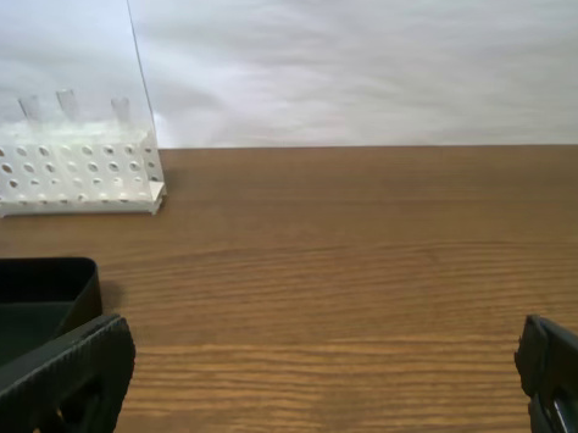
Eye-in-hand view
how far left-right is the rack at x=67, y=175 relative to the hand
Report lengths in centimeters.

29.8 to the left

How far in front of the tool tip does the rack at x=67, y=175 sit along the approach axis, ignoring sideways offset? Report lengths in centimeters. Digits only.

29.5

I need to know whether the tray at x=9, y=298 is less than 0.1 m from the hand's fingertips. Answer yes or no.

No.

